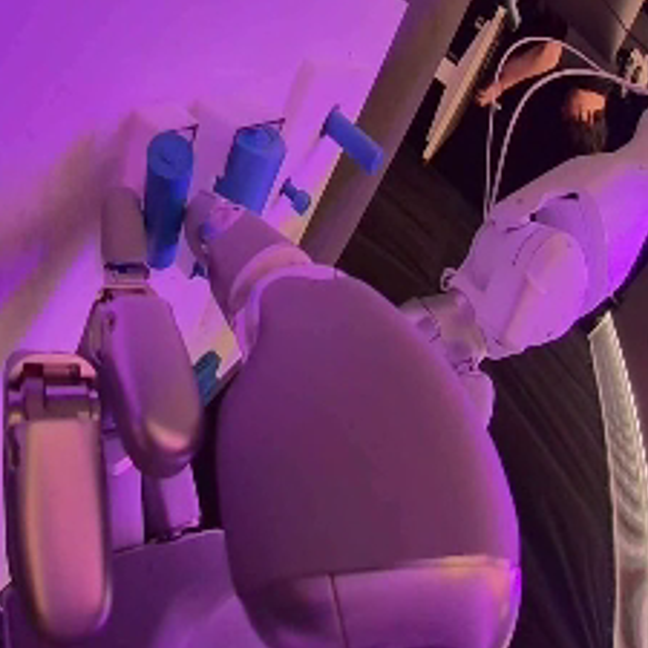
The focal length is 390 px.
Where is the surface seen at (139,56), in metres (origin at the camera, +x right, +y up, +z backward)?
(-0.052, 0.067, -0.097)

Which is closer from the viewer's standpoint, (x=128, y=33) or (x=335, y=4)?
(x=128, y=33)

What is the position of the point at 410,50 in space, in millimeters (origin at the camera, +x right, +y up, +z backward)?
(107, 235, -392)

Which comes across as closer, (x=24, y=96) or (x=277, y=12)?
(x=24, y=96)

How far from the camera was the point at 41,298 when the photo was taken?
0.110 m

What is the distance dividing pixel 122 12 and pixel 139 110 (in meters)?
0.030

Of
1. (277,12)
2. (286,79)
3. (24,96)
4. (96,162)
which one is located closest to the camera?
(24,96)

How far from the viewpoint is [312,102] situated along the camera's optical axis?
228mm

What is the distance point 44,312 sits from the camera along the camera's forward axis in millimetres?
116

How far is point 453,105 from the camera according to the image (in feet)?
5.014

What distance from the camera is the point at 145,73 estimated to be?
10.3 centimetres

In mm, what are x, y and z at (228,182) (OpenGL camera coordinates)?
(-37, 46, -150)

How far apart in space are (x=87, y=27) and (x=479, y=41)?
5.349 ft

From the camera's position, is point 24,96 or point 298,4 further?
point 298,4

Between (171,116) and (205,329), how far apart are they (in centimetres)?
19.6

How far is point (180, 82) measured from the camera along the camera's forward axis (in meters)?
0.119

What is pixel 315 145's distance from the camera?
0.872 ft

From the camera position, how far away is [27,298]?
0.339 feet

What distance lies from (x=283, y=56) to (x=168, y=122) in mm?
82

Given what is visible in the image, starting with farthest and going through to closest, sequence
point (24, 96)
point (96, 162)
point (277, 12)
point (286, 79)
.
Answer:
point (286, 79)
point (277, 12)
point (96, 162)
point (24, 96)

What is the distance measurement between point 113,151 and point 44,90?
3.5 cm

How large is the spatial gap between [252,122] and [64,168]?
97mm

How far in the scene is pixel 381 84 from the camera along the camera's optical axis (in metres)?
0.365
